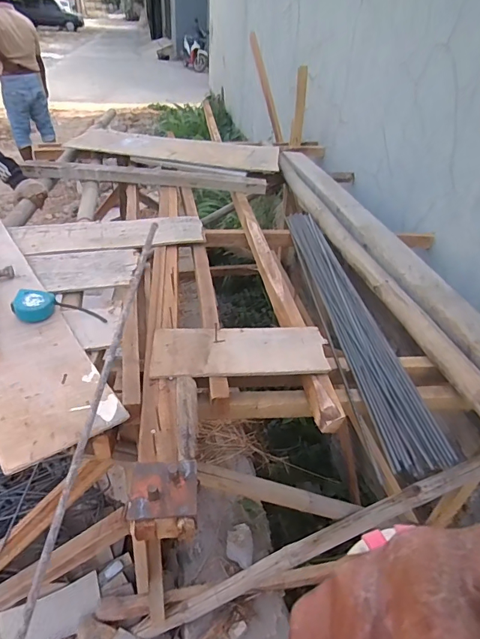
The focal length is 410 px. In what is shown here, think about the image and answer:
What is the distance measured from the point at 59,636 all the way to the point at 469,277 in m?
1.867

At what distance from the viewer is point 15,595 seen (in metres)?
1.221

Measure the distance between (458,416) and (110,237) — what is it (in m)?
1.439

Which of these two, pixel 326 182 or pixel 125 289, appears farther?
pixel 326 182

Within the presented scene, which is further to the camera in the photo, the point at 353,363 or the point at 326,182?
the point at 326,182

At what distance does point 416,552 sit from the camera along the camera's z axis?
0.367 ft

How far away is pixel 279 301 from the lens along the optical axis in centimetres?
109.4

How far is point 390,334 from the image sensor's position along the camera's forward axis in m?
2.044

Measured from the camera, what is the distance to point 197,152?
2.095 meters

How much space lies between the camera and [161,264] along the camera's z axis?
116.0 cm

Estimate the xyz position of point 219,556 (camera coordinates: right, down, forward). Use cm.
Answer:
(-7.4, 84.9, 148.2)

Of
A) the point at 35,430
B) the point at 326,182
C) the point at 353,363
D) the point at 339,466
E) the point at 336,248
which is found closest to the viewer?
the point at 35,430

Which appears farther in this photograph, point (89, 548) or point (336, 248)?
point (336, 248)

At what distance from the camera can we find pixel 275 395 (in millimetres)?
880

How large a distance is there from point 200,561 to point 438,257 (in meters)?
1.499

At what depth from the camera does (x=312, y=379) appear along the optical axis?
2.804ft

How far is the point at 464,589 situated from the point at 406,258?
1319 mm

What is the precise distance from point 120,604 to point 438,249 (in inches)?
68.46

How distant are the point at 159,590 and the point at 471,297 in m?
1.536

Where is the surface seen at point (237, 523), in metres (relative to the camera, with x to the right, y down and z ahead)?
(-0.008, 0.784, 1.590)

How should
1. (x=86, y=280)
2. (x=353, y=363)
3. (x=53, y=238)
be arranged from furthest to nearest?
1. (x=53, y=238)
2. (x=86, y=280)
3. (x=353, y=363)

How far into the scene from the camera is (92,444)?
2.598 ft

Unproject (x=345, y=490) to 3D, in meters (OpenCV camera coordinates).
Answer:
(0.591, 0.957, 2.324)
